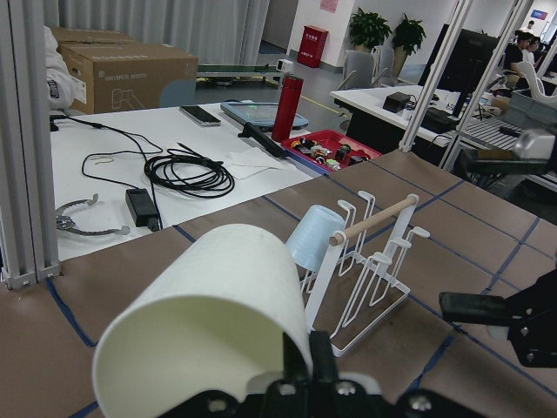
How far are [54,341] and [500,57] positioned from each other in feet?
5.892

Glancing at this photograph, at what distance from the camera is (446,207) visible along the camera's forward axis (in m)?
1.090

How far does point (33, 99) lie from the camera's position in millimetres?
443

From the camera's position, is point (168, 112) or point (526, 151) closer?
point (526, 151)

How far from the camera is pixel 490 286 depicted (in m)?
0.824

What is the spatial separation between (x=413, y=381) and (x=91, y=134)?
101.8 cm

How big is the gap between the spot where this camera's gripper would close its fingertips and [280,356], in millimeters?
18

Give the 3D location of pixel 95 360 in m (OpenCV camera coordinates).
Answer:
(-0.062, 0.051, 0.134)

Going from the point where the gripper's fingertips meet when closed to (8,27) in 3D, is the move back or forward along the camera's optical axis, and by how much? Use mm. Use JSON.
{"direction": "forward", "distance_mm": 228}

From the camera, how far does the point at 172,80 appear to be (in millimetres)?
3055

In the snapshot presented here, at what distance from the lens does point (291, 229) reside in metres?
0.828

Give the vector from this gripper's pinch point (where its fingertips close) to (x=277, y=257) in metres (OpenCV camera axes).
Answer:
(-0.014, -0.038, 0.005)

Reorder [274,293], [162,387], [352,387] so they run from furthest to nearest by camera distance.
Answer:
[162,387], [274,293], [352,387]

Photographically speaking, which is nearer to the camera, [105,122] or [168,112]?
[105,122]

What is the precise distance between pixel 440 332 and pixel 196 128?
3.235 feet

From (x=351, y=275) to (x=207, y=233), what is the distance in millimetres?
589

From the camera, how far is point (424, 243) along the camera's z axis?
905 mm

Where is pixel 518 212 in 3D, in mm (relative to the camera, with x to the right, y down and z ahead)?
(690, 13, 1176)

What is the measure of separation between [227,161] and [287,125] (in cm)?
28.0

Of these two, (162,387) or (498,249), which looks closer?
(162,387)

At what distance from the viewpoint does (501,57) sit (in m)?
1.624

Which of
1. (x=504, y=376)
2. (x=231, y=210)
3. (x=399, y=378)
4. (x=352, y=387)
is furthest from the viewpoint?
(x=231, y=210)

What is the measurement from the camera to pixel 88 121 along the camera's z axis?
1189 millimetres

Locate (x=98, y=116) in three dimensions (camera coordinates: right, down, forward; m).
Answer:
(-0.566, -0.285, 1.241)

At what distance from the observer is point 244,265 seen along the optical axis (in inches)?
5.61

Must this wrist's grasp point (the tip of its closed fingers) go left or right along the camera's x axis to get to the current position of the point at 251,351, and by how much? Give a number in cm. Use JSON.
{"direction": "left", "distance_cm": 2.5}

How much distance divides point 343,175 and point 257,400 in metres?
1.021
